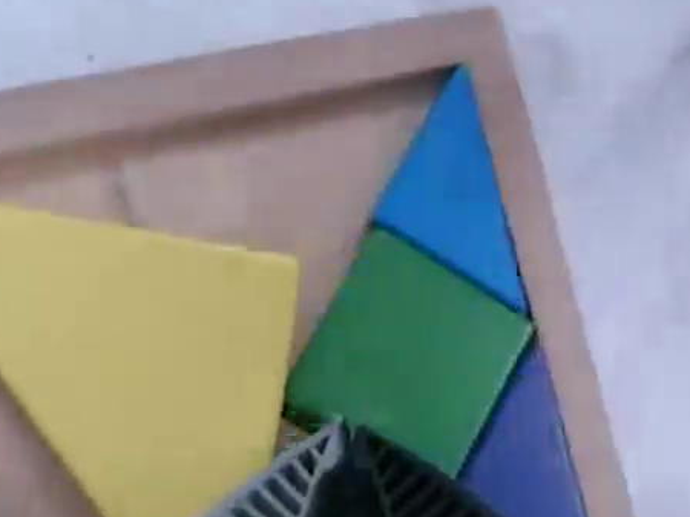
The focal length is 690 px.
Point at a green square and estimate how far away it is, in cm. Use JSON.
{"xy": [413, 352], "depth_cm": 12.6}
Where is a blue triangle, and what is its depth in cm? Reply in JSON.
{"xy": [440, 203], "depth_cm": 12.8}
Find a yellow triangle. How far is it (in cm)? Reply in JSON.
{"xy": [137, 341], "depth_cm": 12.0}
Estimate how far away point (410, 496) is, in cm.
10.7
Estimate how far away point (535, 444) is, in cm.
13.2
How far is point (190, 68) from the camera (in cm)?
12.1
